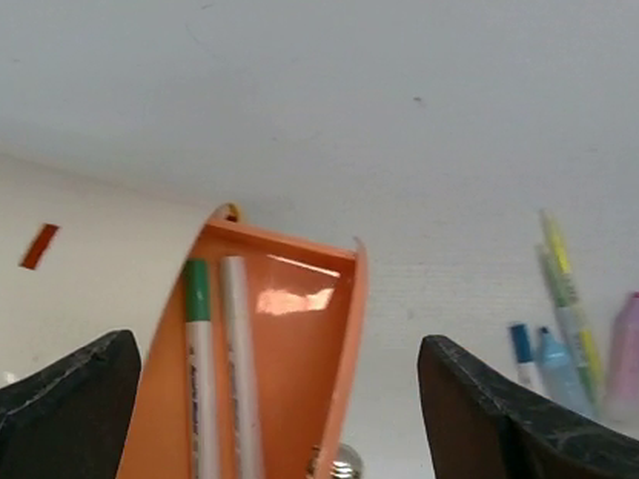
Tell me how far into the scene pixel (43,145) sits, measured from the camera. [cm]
Approximately 48.7 centimetres.
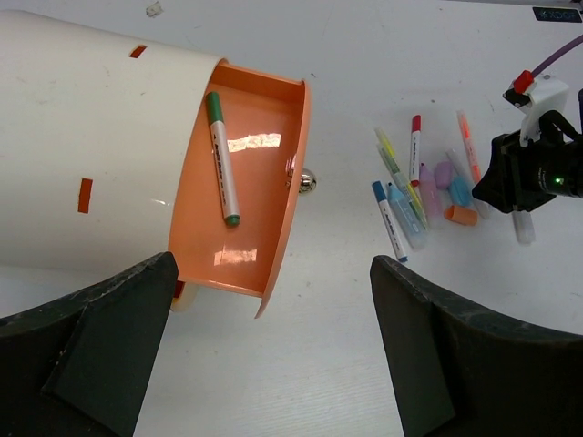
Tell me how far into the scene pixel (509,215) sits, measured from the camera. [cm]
Approximately 55.6 centimetres.
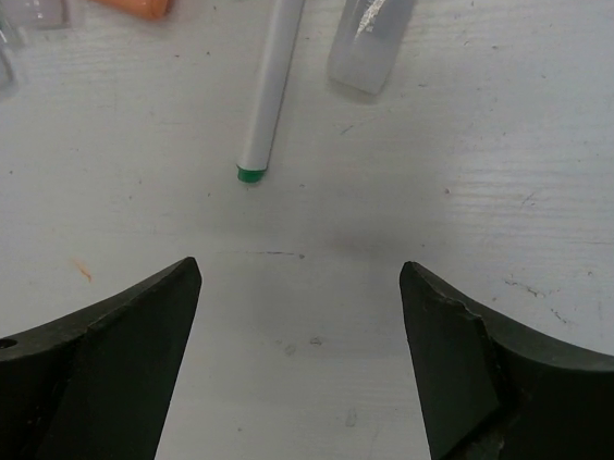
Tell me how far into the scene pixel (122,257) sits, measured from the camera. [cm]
Approximately 22.3 centimetres.
